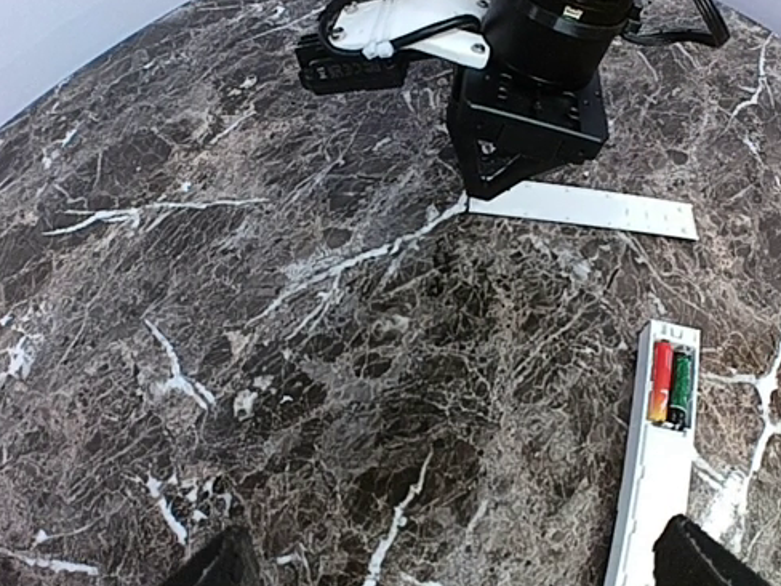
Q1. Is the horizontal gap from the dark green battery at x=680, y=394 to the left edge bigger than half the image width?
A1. yes

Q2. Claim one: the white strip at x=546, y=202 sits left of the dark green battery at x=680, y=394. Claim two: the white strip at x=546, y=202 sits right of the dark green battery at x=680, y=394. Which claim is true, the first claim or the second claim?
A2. the first claim

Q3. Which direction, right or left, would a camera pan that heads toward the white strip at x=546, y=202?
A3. right

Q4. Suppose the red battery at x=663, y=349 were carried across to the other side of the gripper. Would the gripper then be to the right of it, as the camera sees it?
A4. yes

